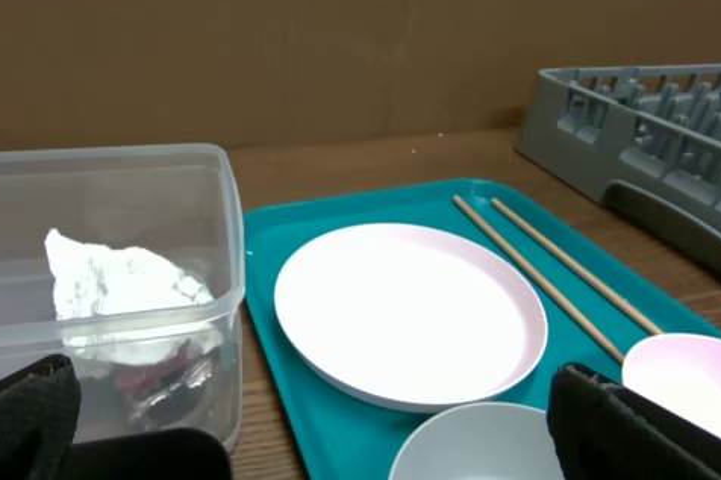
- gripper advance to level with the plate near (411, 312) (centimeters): 21.8
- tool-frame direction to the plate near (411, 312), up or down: down
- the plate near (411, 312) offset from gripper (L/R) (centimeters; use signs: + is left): -6.9
